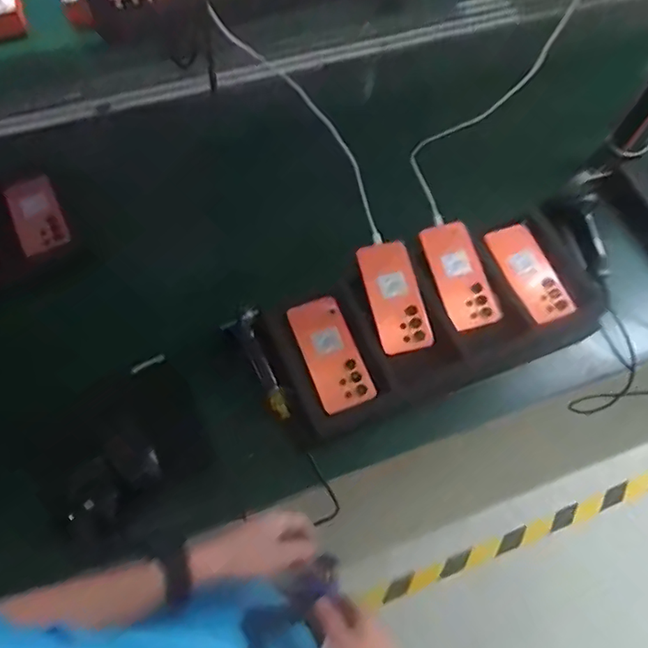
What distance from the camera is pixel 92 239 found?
2.563 feet

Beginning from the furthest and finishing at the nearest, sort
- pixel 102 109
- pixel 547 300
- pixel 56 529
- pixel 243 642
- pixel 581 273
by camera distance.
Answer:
pixel 102 109, pixel 581 273, pixel 547 300, pixel 56 529, pixel 243 642

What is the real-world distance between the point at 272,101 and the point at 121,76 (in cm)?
40.0

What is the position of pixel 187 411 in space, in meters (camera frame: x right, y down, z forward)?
(-0.196, 0.125, 0.725)

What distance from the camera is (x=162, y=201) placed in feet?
2.56

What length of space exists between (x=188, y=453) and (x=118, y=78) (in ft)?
2.38

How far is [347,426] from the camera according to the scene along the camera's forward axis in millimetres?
698

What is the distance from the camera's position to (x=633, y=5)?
0.81 meters

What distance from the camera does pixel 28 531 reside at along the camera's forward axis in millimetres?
644

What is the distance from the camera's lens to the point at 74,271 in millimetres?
794

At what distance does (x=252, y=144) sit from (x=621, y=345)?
64.6 centimetres

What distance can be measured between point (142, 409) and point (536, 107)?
2.795 ft

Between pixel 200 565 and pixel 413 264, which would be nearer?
pixel 200 565

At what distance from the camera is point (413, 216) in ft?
3.50

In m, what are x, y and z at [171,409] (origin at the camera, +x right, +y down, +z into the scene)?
(-0.219, 0.123, 0.727)

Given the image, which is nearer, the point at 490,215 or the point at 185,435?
the point at 185,435

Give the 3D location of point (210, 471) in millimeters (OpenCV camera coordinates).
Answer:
(-157, 204, 697)

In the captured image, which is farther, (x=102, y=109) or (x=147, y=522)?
(x=102, y=109)

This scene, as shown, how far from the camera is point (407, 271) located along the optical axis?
0.75 meters

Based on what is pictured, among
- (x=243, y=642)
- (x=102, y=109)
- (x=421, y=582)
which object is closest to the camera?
(x=243, y=642)

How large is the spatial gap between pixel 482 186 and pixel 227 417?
68.3cm

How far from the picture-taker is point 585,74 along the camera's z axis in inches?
34.42

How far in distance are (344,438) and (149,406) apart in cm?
28.5
